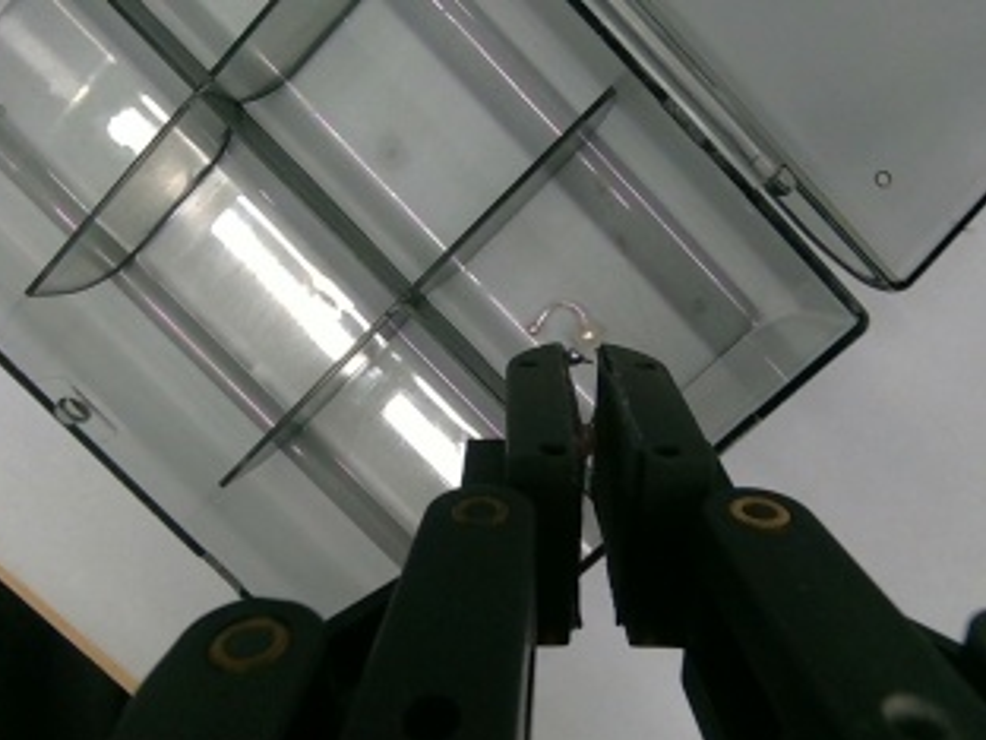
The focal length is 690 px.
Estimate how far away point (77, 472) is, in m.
0.180
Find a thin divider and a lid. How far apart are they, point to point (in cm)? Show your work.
Thin divider: at (178, 159), depth ≈ 15.3 cm
Lid: at (876, 102), depth ≈ 15.0 cm
Offset across the image ≈ 15.5 cm
Depth offset = 15.3 - 15.0 = 0.3 cm
Total distance = √(offset across the image² + depth offset²) = √(15.5² + 0.3²) = 15.5 cm
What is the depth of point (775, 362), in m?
0.151
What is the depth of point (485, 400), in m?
0.168
